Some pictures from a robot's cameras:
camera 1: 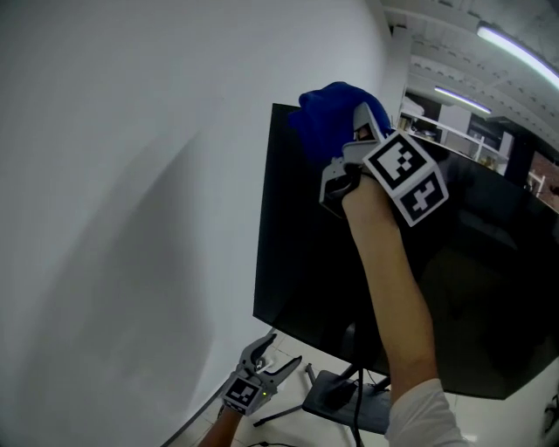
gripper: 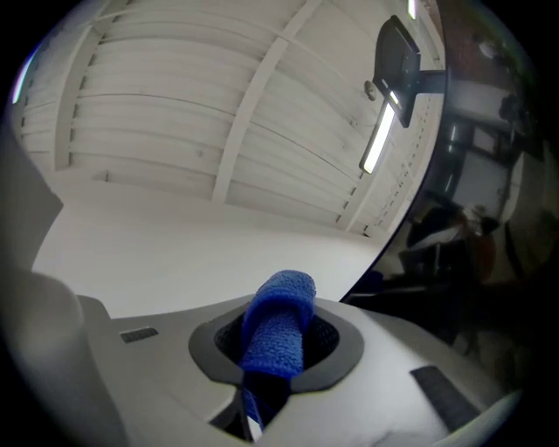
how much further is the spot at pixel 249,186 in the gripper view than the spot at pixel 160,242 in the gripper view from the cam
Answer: around 34.1 inches
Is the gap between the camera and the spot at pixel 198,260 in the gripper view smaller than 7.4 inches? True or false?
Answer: false
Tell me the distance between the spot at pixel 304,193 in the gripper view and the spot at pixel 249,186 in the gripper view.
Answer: around 26.3 inches
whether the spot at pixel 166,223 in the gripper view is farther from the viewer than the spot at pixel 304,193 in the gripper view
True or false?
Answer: false
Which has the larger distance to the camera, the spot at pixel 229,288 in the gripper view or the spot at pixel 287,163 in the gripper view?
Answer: the spot at pixel 287,163 in the gripper view
